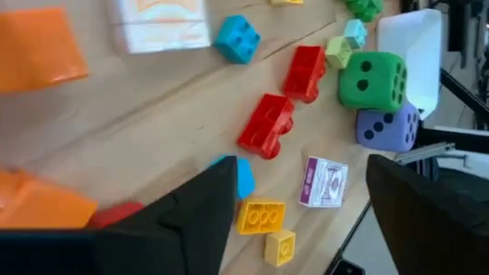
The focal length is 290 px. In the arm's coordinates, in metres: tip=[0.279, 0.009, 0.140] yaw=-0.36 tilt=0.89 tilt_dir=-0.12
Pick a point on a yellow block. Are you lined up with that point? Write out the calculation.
Yellow block: at (279, 249)
Going straight down, the gripper lands at: (125, 120)
Gap right in the picture: about 0.145 m
Gap up in the picture: about -0.167 m
Picture right, in the arm's axes = (cos(yaw), sin(yaw)) = (cos(-0.36), sin(-0.36)) = (0.936, -0.352)
Picture up, in the arm's axes = (-sin(yaw), cos(yaw)) = (0.352, 0.936)
Move = gap right * picture right + gap up * picture up = 0.145 * (0.936, -0.352) + (-0.167) * (0.352, 0.936) = (0.077, -0.207) m
New position = tip + move = (0.279, 0.009) + (0.077, -0.207) = (0.356, -0.198) m
Length of the move = sqrt(0.077^2 + (-0.207)^2) = 0.221 m
Lined up (within 0.02 m)? 0.221 >= 0.02, so no
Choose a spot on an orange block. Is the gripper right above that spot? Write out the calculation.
Orange block: at (34, 55)
Going straight down, the gripper lands at: (125, 120)
Gap right in the picture: about -0.059 m
Gap up in the picture: about 0.042 m
Picture right, in the arm's axes = (cos(yaw), sin(yaw)) = (cos(-0.36), sin(-0.36)) = (0.936, -0.352)
Picture up, in the arm's axes = (-sin(yaw), cos(yaw)) = (0.352, 0.936)
Move = gap right * picture right + gap up * picture up = -0.059 * (0.936, -0.352) + 0.042 * (0.352, 0.936) = (-0.040, 0.060) m
New position = tip + move = (0.279, 0.009) + (-0.040, 0.060) = (0.239, 0.069) m
Length of the move = sqrt((-0.040)^2 + 0.060^2) = 0.072 m
Lined up (within 0.02 m)? 0.072 >= 0.02, so no
